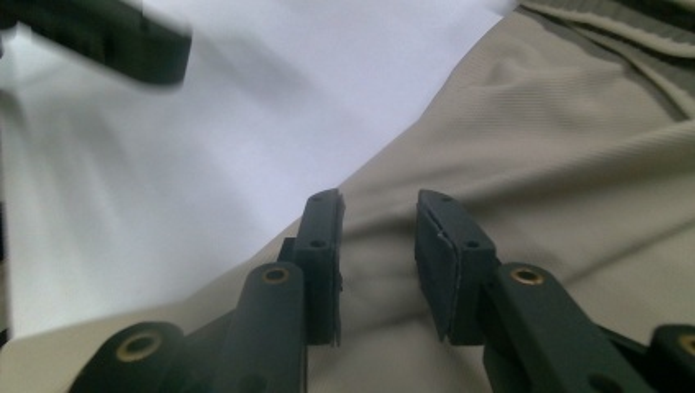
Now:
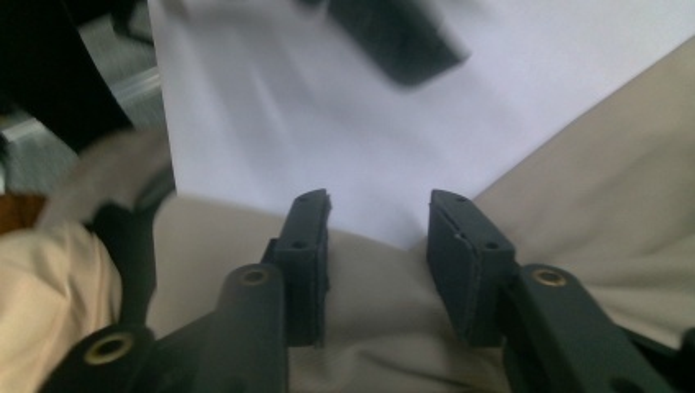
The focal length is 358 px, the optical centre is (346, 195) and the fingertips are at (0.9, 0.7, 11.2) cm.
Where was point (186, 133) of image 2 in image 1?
[25, 254]
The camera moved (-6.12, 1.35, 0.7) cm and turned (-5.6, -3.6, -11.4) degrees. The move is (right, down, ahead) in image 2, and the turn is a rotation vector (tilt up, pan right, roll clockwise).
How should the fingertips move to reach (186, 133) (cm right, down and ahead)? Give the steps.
Same point in image 1: (25, 254)
Lens distortion: small
With the camera's turn undone = (25, 254) rotated by (5.6, 3.6, 11.4) degrees = (63, 158)
Shift in x = 63 - 186 = -123 px
Pixels from centre = 63 - 346 = -283 px
Depth = (focal length * move right - pixels from centre * move ahead) / shift = (358 * (-6.12) - (-283) * 0.7) / (-123) = (-2190.96 - (-198.1)) / (-123) = -1992.86 / (-123) = 16.2 cm
Right of the camera = (x - centre x) * depth / focal length = (186 - 346) * 16.2 / 358 = -7.2 cm
Down from the camera = (y - centre y) * depth / focal length = (133 - 195) * 16.2 / 358 = -2.8 cm
From the fingertips = (right, down, depth) - fingertips = (-7.2, -2.8, 16.2) - (0.9, 0.7, 11.2) = (-8.1, -3.5, 5.0) cm
If I closed now, would that point be between the fingertips? no
